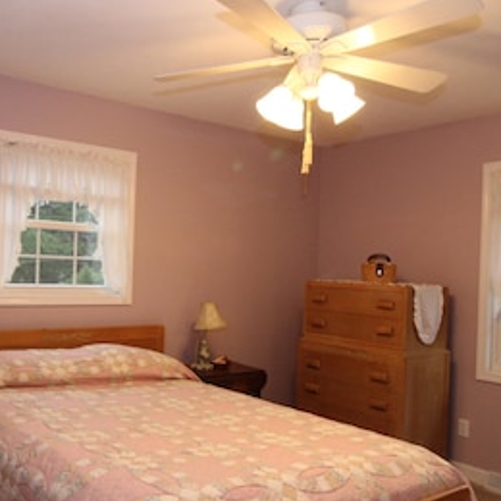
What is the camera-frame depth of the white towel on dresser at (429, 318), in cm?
376.6
